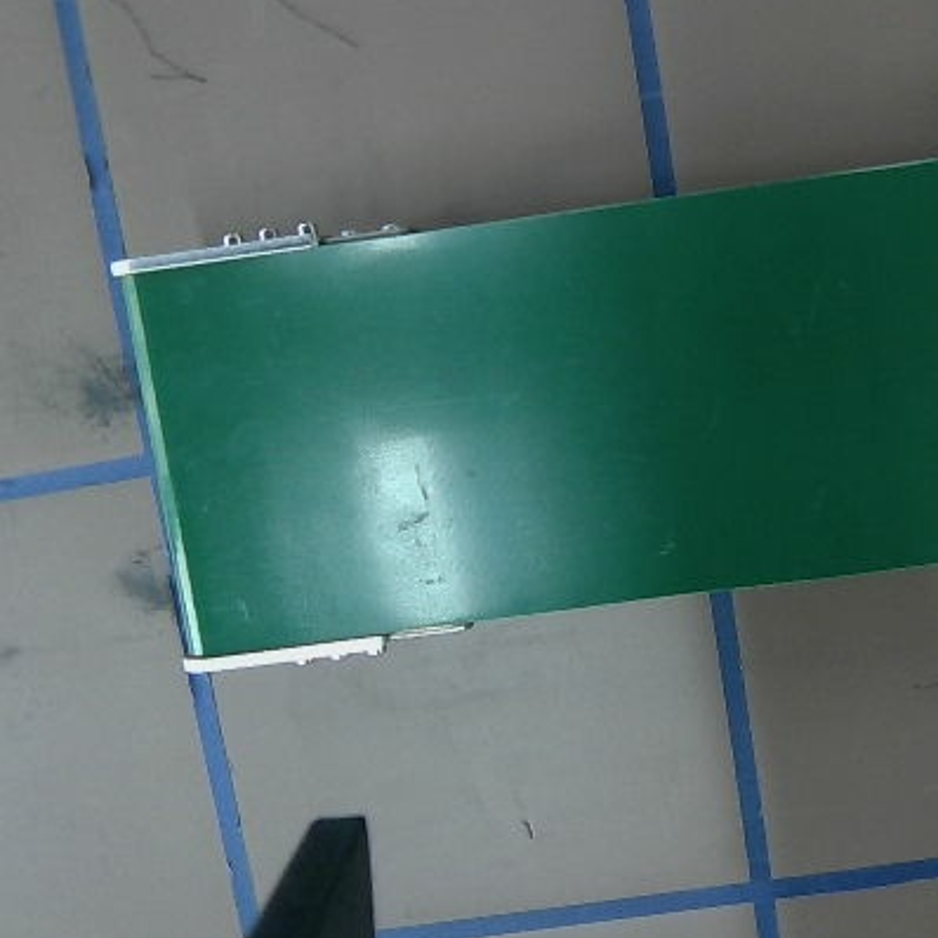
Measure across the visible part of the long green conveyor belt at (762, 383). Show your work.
Real size ≈ 14.6 cm
Opposite edges: (738, 192), (787, 578)
Size in the image = √((787 − 738)² + (578 − 192)²) = 389 px
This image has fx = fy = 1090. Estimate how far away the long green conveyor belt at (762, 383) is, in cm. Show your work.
Depth = focal length × real size ÷ size in the image = 1090 × 14.6 ÷ 389 = 40.9 cm
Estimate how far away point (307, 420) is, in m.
0.415
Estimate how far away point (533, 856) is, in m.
0.503
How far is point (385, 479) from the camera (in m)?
0.416
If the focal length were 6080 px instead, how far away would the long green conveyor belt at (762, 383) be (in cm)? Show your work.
Depth = focal length × real size ÷ size in the image = 6080 × 14.6 ÷ 389 = 228.2 cm
